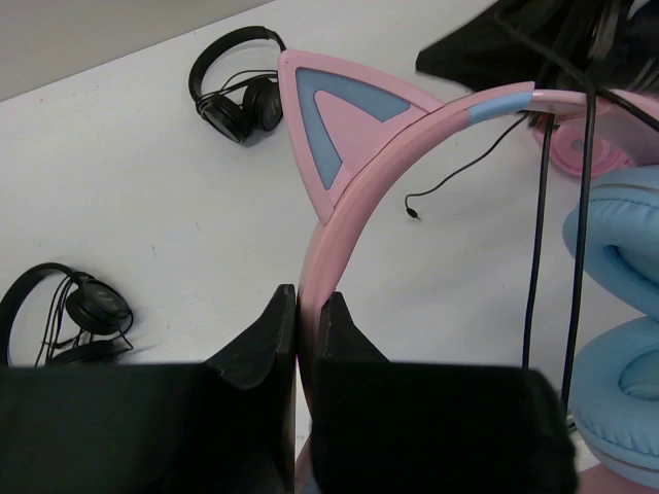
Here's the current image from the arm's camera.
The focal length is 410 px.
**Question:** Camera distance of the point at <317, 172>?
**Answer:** 0.119 m.

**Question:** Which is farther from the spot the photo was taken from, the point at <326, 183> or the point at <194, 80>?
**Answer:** The point at <194, 80>.

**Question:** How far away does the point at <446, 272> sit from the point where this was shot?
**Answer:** 0.521 m.

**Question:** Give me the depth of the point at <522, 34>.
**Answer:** 0.209 m.

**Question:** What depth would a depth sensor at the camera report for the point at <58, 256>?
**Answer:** 0.532 m.

